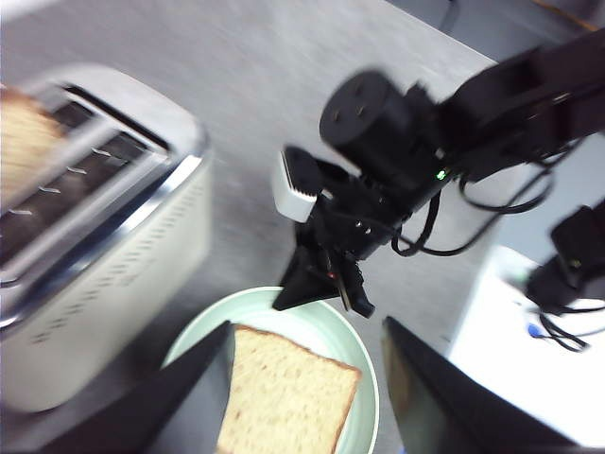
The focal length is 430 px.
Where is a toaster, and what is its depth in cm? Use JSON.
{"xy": [101, 240], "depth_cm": 29.4}
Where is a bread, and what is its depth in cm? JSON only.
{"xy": [290, 396], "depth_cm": 33.3}
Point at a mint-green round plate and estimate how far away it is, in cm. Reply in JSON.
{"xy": [314, 325], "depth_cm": 43.0}
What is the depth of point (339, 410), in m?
0.337
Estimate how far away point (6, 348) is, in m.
0.262
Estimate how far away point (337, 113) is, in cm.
28.4
